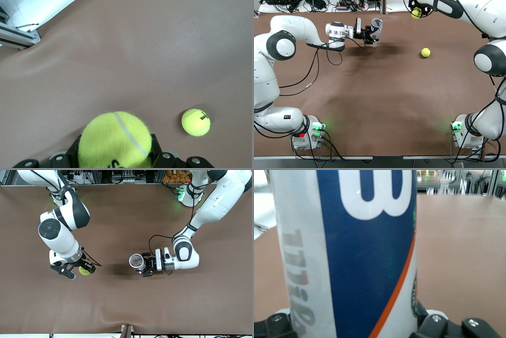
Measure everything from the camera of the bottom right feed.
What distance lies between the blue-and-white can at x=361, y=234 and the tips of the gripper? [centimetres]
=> 11.0
